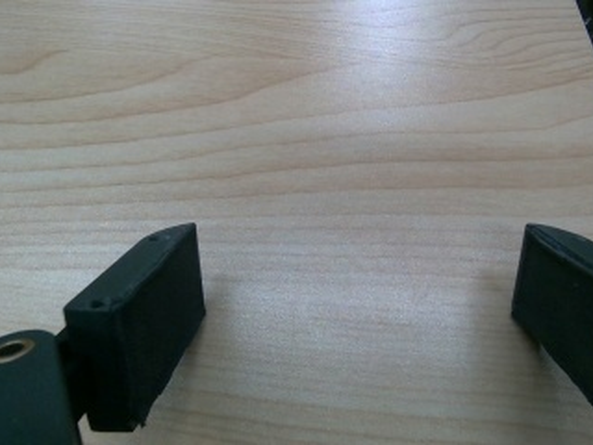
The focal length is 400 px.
Input: Say whether the point at (12,234) is located less than 5 centimeters from the camera that shot this.
(1) Yes (2) No
Output: 2
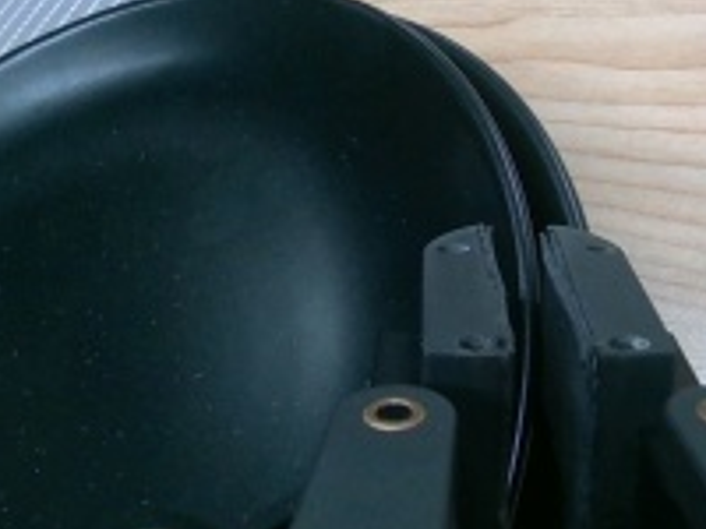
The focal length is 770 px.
Input: Say whether the point at (192,241) is located less than 9 centimeters from the camera that shot this.
(1) Yes (2) No
Output: 2
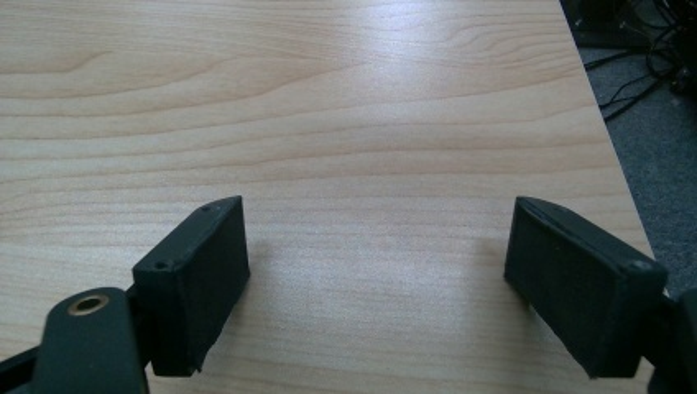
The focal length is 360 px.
Input: Say whether the point at (365,99) is located less than 20 centimeters from the camera that shot this.
(1) No (2) Yes
Output: 2
